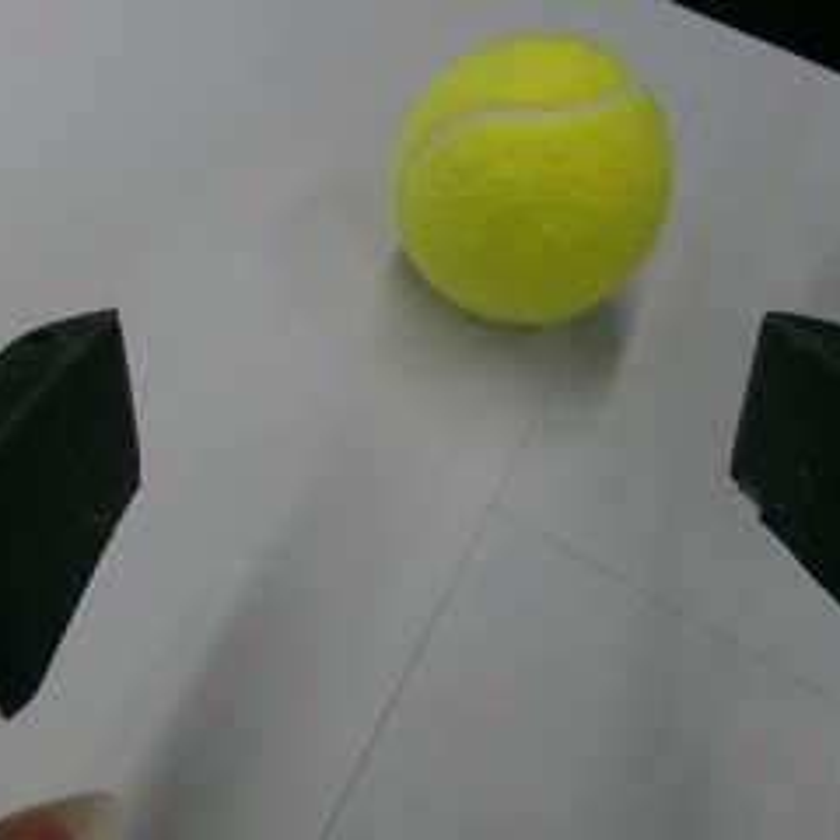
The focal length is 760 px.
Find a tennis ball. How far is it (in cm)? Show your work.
Location: (533, 148)
Opposite edges: (397, 180), (670, 180)
Size in pixels = 670 - 397 = 273 px
True size ≈ 6.1 cm
Depth = focal length × true size / size in pixels = 760 × 6.1 / 273 = 17.0 cm
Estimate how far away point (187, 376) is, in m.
0.181
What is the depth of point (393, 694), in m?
0.152
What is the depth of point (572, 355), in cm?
20.6
